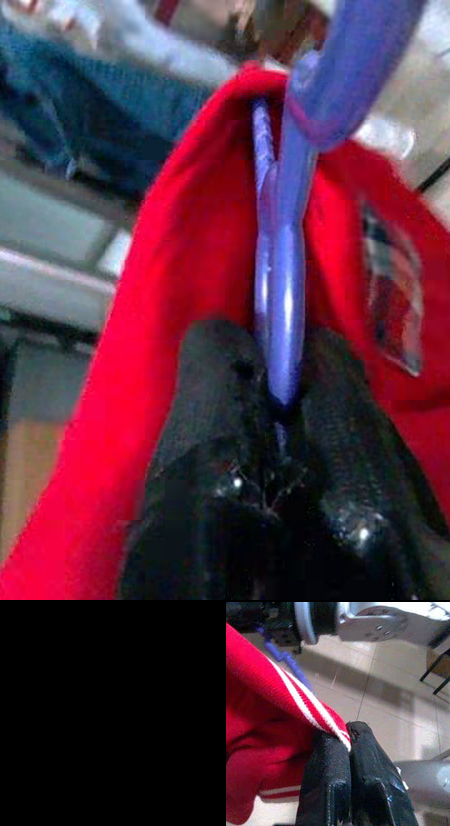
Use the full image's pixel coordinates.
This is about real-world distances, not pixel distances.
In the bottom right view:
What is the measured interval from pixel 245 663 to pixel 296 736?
0.042 meters

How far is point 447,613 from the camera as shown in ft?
0.575

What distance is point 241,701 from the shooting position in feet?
0.336

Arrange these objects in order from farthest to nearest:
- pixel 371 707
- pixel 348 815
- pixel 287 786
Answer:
pixel 371 707 > pixel 287 786 > pixel 348 815

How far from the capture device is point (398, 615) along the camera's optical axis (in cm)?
16.9

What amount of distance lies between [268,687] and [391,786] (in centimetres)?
5.6

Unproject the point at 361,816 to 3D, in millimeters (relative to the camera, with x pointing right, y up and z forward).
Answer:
(8, -34, 63)

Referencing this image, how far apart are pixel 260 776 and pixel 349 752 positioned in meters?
0.057

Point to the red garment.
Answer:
(233, 723)

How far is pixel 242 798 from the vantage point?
0.103m

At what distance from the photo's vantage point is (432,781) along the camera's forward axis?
0.982ft

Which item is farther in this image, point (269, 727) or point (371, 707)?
point (371, 707)

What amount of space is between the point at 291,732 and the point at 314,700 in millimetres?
31

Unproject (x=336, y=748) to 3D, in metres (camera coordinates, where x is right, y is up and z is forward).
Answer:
(-0.001, -0.013, 0.069)

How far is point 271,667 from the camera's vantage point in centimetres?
7.4

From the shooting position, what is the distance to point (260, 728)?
103 millimetres

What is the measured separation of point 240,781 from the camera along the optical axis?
0.098 metres

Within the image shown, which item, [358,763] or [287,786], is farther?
[287,786]
